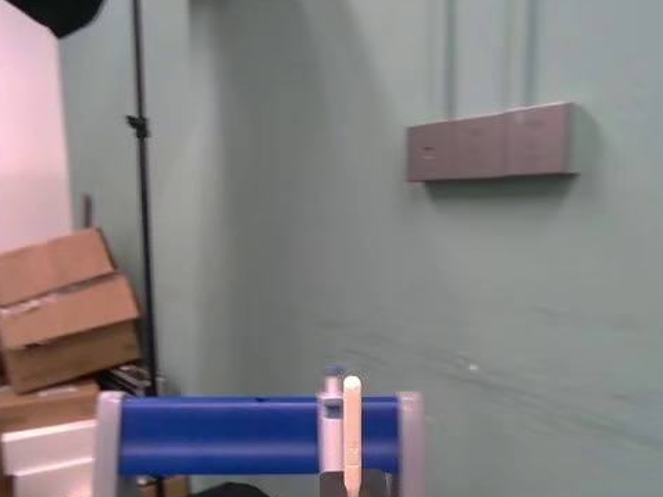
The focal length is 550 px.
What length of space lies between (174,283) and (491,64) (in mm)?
1168

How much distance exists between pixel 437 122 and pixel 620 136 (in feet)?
0.838

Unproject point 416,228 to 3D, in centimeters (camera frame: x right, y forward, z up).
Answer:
(14.1, 92.4, 3.2)

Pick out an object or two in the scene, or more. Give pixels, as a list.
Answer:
- rod [352, 449]

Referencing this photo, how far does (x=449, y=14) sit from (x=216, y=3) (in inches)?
28.96

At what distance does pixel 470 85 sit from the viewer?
2.734ft

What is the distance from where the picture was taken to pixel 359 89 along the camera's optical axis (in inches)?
39.79

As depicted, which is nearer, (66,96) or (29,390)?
(29,390)

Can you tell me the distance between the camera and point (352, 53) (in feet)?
3.342

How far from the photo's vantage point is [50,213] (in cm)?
240.9

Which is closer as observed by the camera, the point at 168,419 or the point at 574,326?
the point at 168,419

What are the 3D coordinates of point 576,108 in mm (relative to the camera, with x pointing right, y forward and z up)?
(303, 696, 172)

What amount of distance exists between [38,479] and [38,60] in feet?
5.735

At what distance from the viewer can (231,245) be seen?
138.7 cm

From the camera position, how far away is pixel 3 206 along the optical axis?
2.293 m

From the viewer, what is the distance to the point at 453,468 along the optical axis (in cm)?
88.3

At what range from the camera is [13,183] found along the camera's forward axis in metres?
2.311

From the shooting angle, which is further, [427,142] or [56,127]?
[56,127]
